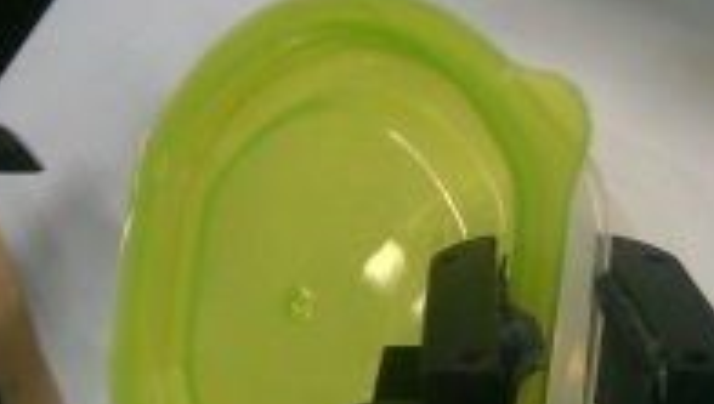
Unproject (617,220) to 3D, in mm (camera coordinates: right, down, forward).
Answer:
(59, 4, 174)

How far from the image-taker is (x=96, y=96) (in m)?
0.388

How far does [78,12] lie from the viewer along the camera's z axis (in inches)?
17.56

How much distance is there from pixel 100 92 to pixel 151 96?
47mm

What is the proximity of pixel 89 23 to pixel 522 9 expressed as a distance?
0.904 ft

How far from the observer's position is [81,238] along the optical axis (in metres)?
0.340

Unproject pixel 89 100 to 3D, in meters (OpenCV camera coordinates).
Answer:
(-0.121, -0.046, 0.392)

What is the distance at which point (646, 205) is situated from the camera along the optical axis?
6.70 inches

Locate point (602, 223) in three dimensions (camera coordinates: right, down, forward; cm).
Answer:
(5.6, 0.5, 17.6)

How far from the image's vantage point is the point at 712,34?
17.6cm

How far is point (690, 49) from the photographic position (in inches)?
7.02

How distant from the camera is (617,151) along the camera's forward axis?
0.595 feet

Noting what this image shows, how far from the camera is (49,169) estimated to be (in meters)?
0.389

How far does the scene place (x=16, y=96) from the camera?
18.03 inches

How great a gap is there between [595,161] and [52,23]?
1.196 feet
